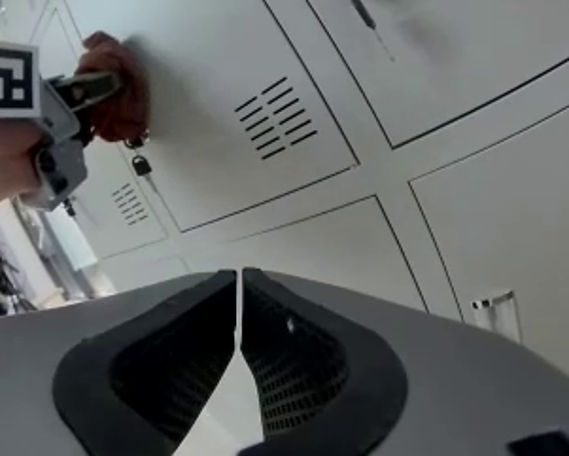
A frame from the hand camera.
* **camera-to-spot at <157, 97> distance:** 0.284 metres
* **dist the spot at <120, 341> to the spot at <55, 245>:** 3.711 metres
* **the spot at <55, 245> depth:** 2.753 metres
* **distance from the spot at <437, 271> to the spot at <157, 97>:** 0.348 metres
